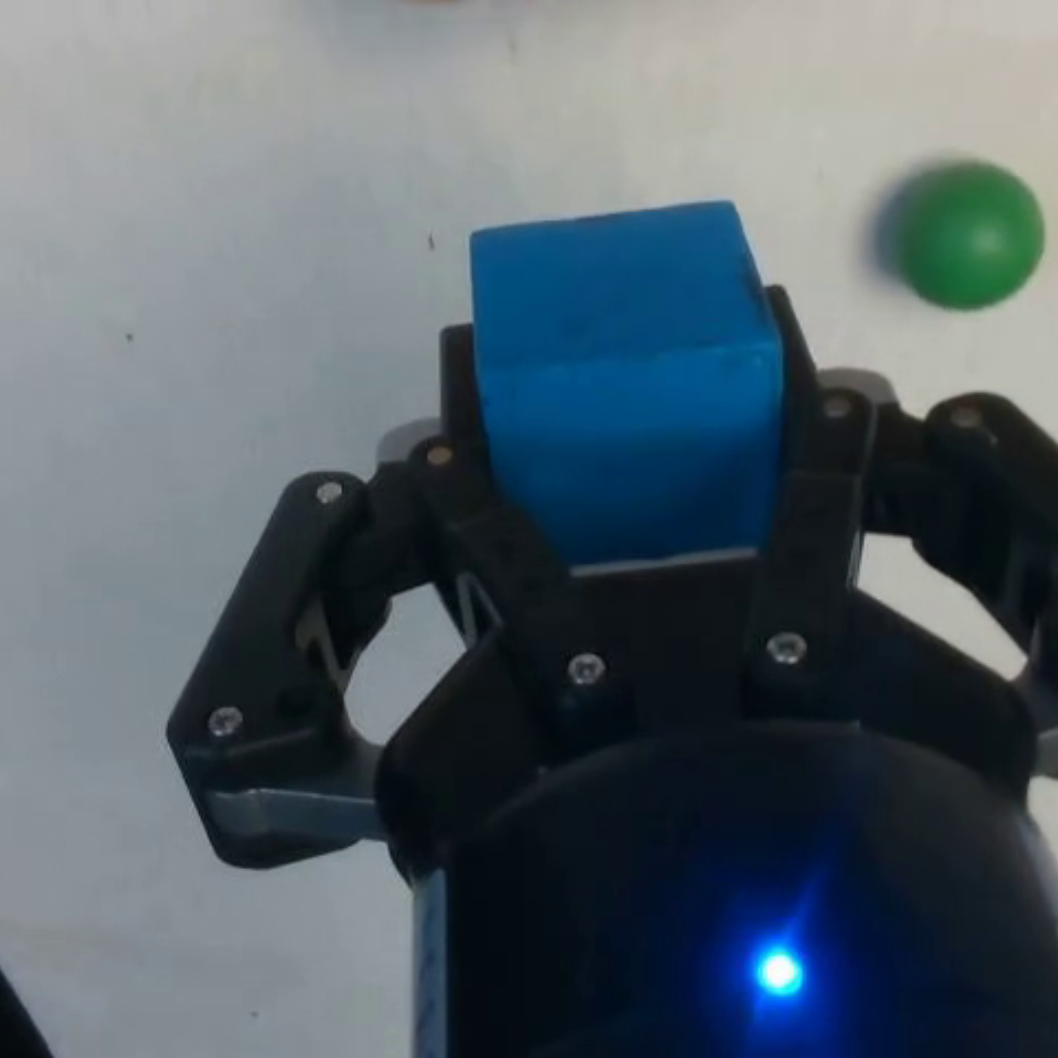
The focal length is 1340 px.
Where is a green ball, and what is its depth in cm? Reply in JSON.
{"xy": [964, 232], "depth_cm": 39.6}
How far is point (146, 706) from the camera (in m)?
0.581
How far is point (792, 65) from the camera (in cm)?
40.3
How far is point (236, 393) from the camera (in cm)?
48.2
